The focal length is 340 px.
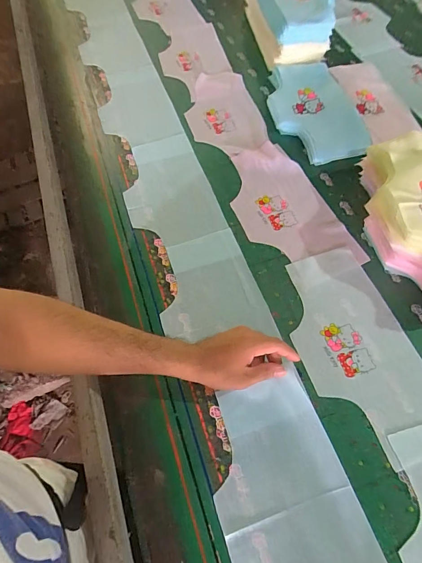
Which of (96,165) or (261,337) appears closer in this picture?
(261,337)

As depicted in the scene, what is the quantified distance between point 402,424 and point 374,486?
0.300 ft

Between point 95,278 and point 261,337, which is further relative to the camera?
point 95,278

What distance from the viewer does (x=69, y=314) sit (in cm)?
39.7

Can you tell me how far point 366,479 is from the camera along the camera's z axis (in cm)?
43.6

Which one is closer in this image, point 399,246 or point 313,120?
point 399,246

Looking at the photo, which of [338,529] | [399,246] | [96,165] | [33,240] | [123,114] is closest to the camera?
[338,529]

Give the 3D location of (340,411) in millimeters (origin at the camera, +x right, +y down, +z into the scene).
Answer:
(180, 181, 472)

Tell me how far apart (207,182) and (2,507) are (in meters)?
0.584

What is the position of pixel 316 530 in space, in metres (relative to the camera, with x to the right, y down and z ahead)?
(0.126, 0.298, 0.406)

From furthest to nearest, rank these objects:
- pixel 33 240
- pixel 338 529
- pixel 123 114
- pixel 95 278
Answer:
pixel 33 240 → pixel 123 114 → pixel 95 278 → pixel 338 529

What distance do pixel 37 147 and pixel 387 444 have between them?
33.92 inches

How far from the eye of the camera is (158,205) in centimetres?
65.7

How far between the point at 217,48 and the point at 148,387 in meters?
0.859

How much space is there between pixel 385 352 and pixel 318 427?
0.160 metres

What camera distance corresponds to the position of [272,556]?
0.398m

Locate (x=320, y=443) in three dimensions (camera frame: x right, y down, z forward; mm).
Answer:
(143, 212, 444)

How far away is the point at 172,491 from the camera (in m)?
0.432

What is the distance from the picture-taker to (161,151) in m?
0.727

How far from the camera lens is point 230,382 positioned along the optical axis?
0.440m

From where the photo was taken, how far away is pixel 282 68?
2.818 ft

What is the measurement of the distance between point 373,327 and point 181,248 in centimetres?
34.1

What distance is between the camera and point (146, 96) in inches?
33.56
